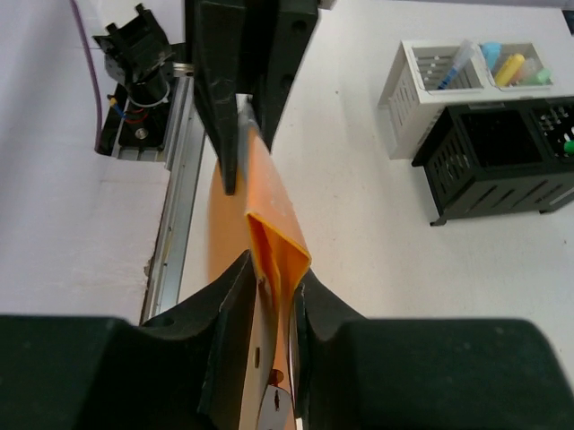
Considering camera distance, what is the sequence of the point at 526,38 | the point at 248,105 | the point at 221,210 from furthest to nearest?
1. the point at 526,38
2. the point at 221,210
3. the point at 248,105

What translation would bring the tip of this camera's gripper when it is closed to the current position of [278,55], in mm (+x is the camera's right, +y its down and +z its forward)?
(1, -107, 43)

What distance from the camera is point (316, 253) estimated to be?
47.8 cm

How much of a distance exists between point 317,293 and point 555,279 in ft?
1.703

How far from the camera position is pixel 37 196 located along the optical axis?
504 millimetres

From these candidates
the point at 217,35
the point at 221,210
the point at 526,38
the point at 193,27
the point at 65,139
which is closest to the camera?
the point at 217,35

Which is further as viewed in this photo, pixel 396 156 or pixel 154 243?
pixel 396 156

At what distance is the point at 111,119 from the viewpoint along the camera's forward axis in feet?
1.828

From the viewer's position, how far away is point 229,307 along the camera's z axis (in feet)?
0.283

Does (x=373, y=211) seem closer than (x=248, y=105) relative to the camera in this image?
No

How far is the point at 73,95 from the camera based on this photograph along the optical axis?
23.00 inches

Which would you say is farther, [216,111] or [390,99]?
[390,99]

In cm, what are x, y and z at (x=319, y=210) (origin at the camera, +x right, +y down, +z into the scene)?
(4.6, -1.4, 50.5)

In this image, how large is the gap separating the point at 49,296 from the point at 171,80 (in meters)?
0.383

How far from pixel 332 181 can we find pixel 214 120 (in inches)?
12.73

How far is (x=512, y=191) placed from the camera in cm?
41.6

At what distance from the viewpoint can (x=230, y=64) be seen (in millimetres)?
192

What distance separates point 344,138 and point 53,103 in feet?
1.587

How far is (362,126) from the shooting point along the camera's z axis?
1.862ft

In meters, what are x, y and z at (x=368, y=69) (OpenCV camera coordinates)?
(0.143, -0.267, 0.619)

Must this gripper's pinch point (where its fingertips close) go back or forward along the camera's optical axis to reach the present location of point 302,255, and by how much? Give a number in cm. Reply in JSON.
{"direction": "back", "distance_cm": 3.9}

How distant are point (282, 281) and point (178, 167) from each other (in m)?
0.463

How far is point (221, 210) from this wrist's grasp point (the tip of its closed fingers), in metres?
0.139

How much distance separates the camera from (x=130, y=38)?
43.9 centimetres

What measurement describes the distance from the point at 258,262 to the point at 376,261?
0.383 meters

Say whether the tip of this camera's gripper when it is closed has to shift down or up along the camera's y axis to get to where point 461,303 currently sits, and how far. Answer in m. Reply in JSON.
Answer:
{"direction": "down", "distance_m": 0.092}

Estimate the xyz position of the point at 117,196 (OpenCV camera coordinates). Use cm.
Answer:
(-24.5, -3.4, 50.5)
